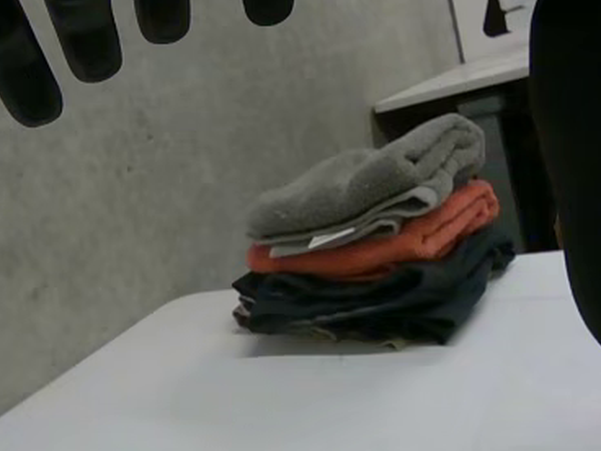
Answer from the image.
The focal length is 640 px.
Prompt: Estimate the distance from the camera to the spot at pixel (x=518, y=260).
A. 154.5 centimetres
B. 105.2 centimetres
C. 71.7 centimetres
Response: C

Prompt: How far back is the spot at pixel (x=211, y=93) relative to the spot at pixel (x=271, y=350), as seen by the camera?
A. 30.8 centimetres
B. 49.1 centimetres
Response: B

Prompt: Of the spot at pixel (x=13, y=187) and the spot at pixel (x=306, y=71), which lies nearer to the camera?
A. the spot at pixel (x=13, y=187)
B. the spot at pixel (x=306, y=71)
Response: A

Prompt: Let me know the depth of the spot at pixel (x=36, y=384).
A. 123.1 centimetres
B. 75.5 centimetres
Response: B

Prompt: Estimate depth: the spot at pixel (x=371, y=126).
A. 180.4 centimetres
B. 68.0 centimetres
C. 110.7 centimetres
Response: A

